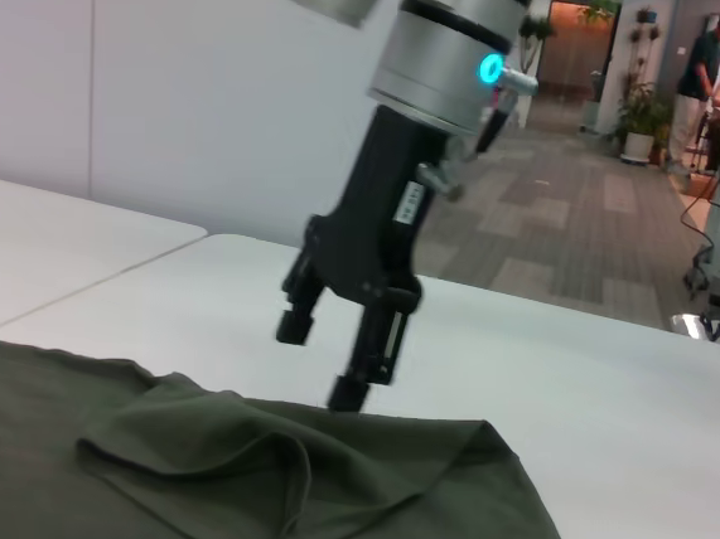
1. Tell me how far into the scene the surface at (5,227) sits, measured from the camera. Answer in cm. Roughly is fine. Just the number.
84
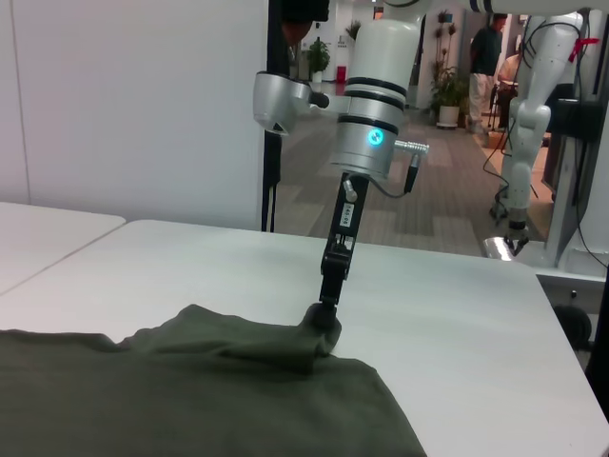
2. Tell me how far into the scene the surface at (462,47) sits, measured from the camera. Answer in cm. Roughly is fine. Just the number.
661
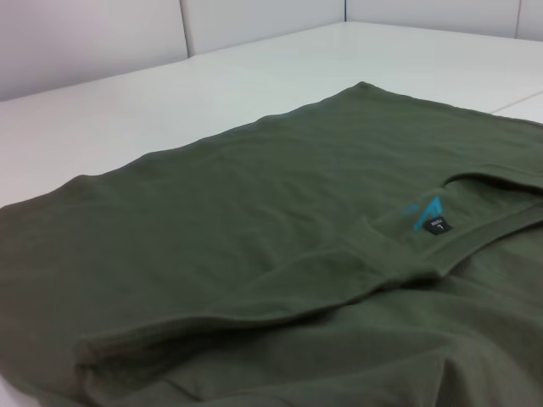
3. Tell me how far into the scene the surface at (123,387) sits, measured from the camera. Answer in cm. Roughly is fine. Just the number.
26
